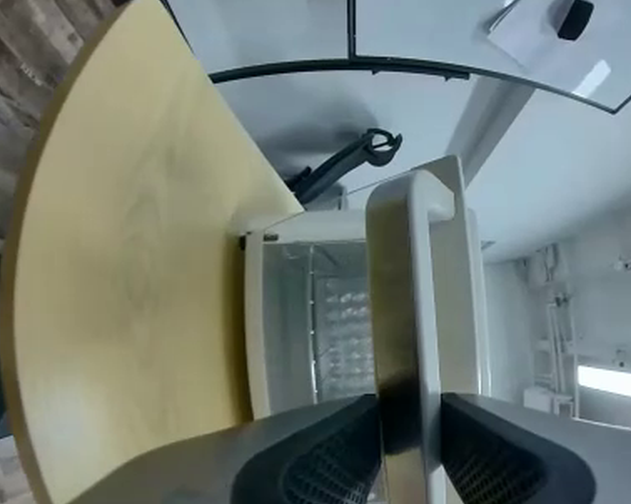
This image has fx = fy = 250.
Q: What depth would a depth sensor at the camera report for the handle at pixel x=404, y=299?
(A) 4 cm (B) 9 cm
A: B
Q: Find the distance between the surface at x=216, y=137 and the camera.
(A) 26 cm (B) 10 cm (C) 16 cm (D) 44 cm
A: A
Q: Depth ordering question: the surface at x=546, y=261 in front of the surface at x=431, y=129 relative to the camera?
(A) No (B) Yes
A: A
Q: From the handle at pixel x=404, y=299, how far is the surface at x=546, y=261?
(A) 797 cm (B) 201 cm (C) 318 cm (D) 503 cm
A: C
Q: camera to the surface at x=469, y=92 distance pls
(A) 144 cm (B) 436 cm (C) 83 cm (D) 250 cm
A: C
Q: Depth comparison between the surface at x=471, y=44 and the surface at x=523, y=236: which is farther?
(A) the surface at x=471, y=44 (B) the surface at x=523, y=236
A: B
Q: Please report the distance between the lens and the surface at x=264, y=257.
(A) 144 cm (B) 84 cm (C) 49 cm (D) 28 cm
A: D
